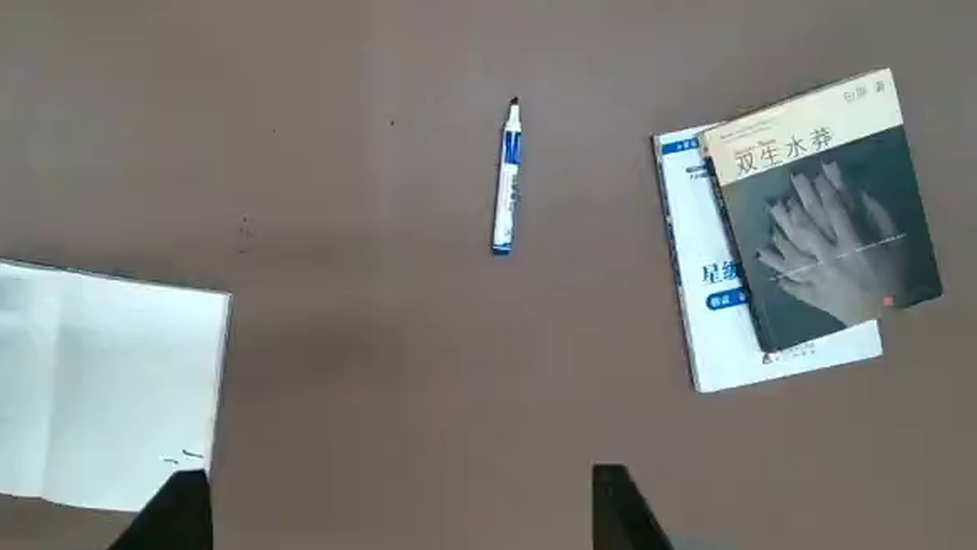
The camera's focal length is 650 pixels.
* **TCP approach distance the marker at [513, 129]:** 42.3 centimeters
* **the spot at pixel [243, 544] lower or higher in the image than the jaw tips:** lower
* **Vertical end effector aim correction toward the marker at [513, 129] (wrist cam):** up
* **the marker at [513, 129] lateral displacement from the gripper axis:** right 6.8 centimeters
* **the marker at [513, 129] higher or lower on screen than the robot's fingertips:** higher
